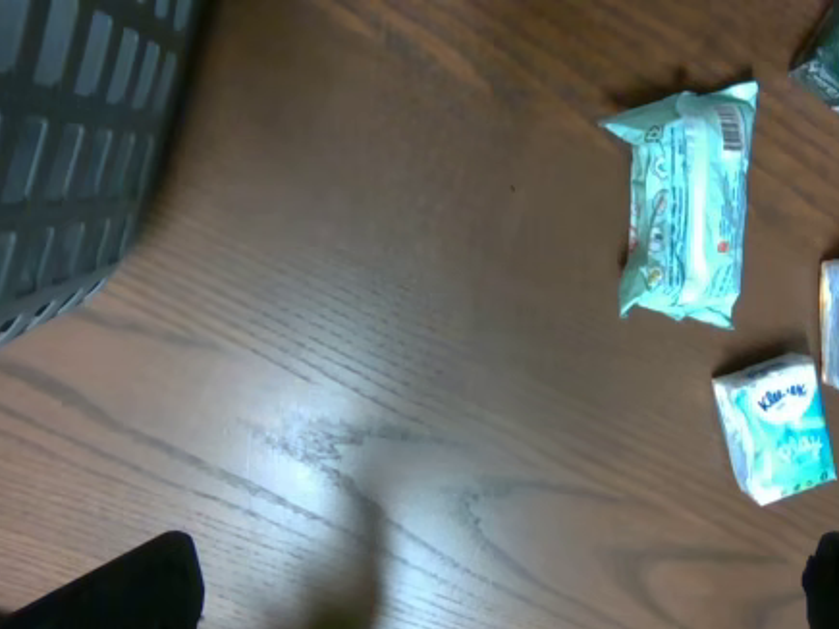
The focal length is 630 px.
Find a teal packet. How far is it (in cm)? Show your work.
Location: (683, 134)
Edge pixels: (661, 312), (681, 93)
Size in the image = √((681 − 661)² + (312 − 93)²) = 220 px
Real size ≈ 10.8 cm
Distance from the camera = focal length × real size / size in the image = 630 × 10.8 / 220 = 30.9 cm
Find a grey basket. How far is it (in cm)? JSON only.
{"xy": [27, 85], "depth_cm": 16.9}
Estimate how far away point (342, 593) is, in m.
0.378
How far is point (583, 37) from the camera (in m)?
0.320
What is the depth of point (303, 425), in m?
0.354
